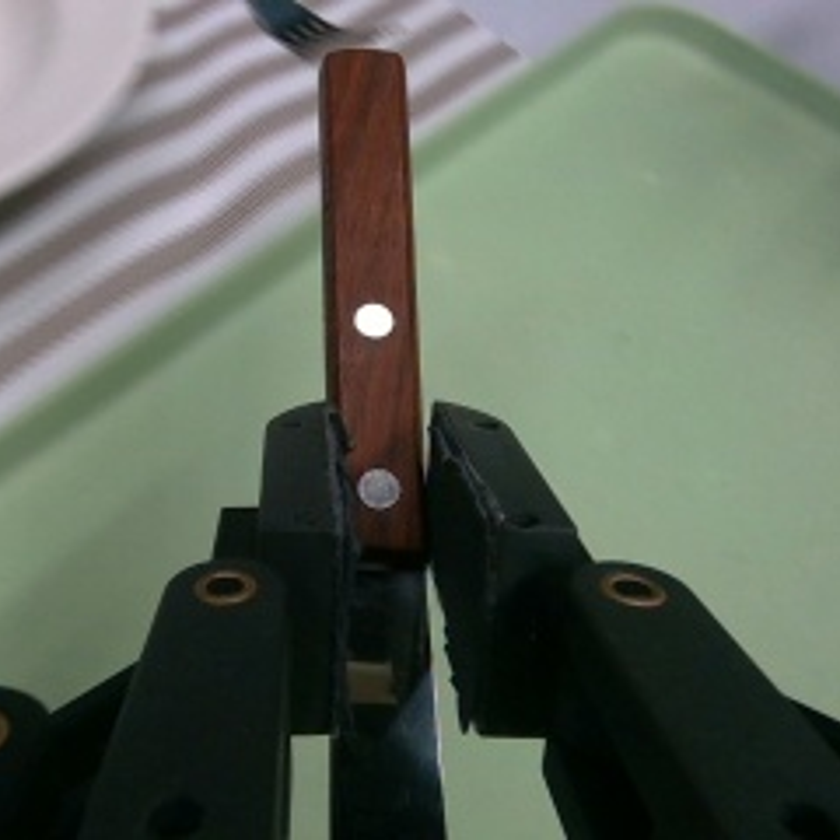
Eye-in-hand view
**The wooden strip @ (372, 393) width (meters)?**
0.012 m

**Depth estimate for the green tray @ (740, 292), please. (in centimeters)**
25.4 cm

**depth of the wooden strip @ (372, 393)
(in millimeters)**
99 mm

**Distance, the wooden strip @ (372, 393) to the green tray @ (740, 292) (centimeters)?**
20.9 cm

